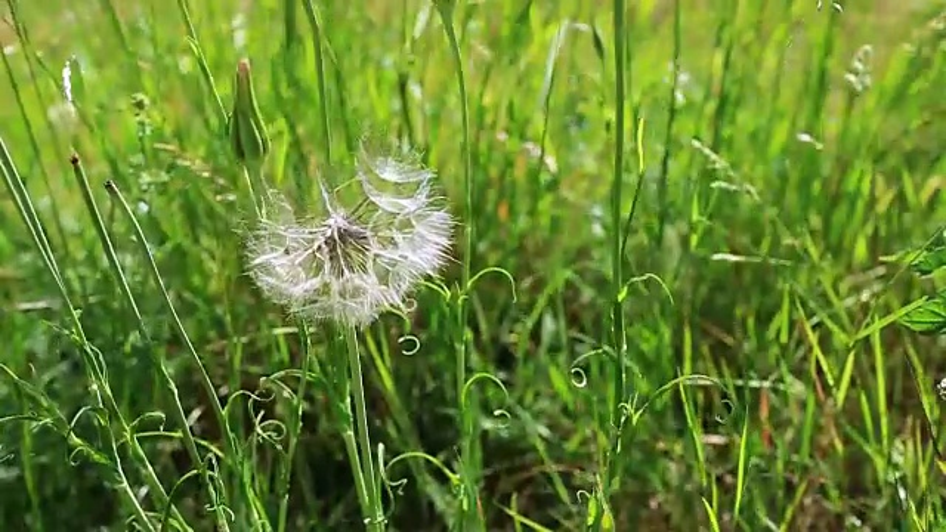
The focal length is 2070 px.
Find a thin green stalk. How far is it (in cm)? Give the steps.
Position in the image: (126, 290)
Edges: (73, 154), (182, 520)
Size in pixels = √((182 − 73)² + (520 − 154)²) = 382 px
True size ≈ 14.4 cm
Depth = focal length × true size ÷ size in pixels = 2070 × 14.4 ÷ 382 = 78.0 cm
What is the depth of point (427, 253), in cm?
76.5
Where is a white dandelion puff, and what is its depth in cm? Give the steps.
Position in the image: (354, 244)
Edges: (259, 285), (439, 206)
Size in pixels = √((439 − 259)² + (285 − 206)²) = 197 px
True size ≈ 7.2 cm
Depth = focal length × true size ÷ size in pixels = 2070 × 7.2 ÷ 197 = 75.7 cm
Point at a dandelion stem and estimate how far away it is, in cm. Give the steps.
Position in the image: (355, 466)
Edges: (345, 398), (367, 519)
Size in pixels = √((367 − 345)² + (519 − 398)²) = 123 px
True size ≈ 4.6 cm
Depth = focal length × true size ÷ size in pixels = 2070 × 4.6 ÷ 123 = 77.4 cm
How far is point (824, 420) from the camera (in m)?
0.974
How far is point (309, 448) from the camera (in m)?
1.018
